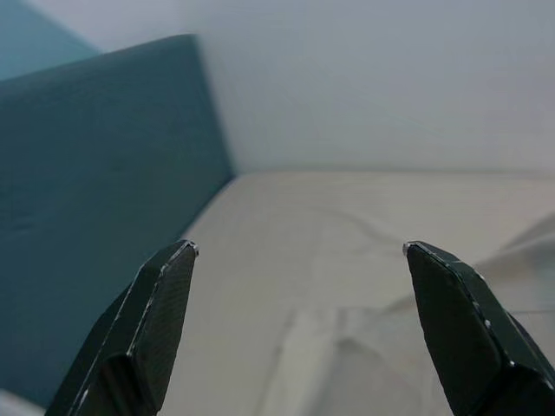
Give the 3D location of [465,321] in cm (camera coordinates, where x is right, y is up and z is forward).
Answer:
(4.1, -2.5, 7.7)

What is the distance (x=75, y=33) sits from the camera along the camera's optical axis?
72.0 cm

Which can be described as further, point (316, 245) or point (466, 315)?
point (316, 245)

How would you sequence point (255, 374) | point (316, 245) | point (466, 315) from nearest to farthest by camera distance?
point (466, 315), point (255, 374), point (316, 245)

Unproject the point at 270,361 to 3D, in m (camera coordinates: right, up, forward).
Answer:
(-0.014, -0.242, 0.551)

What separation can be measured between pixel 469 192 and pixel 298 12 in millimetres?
585

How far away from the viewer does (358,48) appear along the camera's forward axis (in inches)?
32.60

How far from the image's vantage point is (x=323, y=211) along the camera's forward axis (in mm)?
862

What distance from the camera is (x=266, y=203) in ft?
3.050

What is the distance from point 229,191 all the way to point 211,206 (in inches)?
3.07

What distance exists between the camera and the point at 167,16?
3.059ft

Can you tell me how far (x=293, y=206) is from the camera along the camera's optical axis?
2.943ft

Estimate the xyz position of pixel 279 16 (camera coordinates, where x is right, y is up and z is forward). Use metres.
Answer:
(-0.001, 0.455, 0.836)

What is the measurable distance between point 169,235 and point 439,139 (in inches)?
27.79

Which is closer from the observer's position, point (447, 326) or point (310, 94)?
point (447, 326)

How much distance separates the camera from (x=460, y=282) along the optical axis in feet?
0.267

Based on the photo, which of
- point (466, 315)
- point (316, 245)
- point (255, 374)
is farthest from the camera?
point (316, 245)

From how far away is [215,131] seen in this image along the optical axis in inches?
40.35

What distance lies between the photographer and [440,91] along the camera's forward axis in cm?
82.7

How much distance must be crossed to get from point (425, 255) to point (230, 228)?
0.794 meters

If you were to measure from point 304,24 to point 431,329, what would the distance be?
0.873m

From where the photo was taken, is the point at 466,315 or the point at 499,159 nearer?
the point at 466,315

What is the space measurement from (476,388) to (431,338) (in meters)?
0.020
